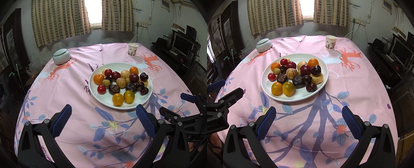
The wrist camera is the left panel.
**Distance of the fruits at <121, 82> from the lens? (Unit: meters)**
0.283 meters

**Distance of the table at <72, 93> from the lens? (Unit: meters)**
0.307 meters

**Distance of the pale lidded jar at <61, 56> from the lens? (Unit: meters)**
0.468 meters

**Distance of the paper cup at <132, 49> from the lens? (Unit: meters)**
0.467 meters

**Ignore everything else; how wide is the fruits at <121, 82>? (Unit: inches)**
1.7 inches

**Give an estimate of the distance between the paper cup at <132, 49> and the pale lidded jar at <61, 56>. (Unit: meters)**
0.476 meters

